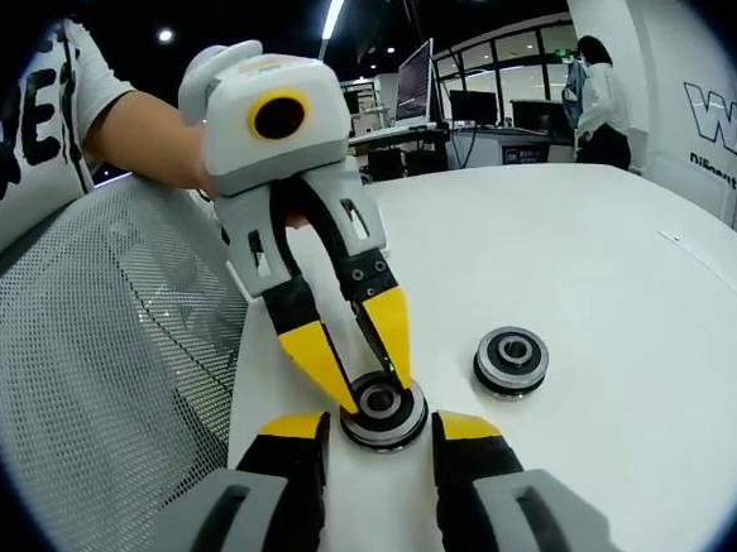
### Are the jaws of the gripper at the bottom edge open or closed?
They're open, with a gap between the two yellow tips.

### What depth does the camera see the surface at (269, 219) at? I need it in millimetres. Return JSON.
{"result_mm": 128}

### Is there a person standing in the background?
Yes, someone with dark hair and a white top is standing at the upper right.

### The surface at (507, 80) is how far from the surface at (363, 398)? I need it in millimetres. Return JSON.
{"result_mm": 4292}

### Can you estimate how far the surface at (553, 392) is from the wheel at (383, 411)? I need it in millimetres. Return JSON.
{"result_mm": 96}

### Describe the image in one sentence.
A white gripper with yellow fingertips reaches down to a round metal bearing-like part on a white table, with a second similar part to the right, a grey mesh basket on the left and an office behind.

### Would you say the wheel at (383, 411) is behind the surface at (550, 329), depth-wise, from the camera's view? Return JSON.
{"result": false}

